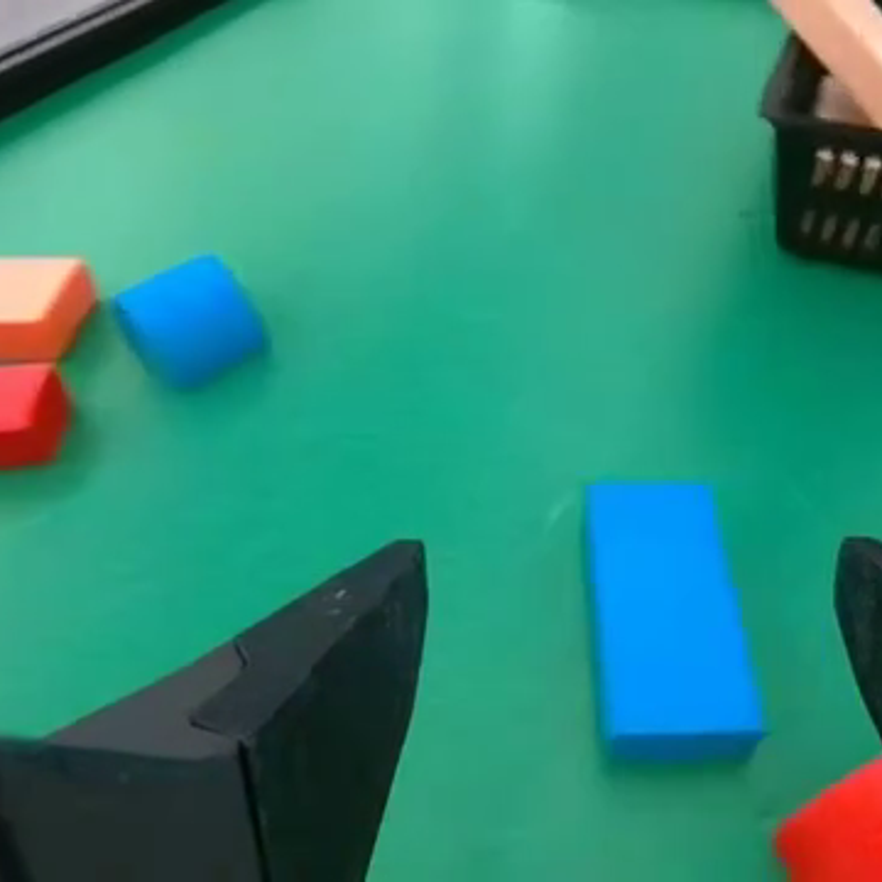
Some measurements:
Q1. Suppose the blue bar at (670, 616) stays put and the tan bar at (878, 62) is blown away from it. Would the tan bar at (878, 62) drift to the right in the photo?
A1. Yes

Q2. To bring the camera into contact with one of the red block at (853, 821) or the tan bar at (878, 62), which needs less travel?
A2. The red block

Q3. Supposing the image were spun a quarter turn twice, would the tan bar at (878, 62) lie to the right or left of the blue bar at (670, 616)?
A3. Left

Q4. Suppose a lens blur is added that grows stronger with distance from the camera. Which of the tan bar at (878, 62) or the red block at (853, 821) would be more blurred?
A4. The tan bar

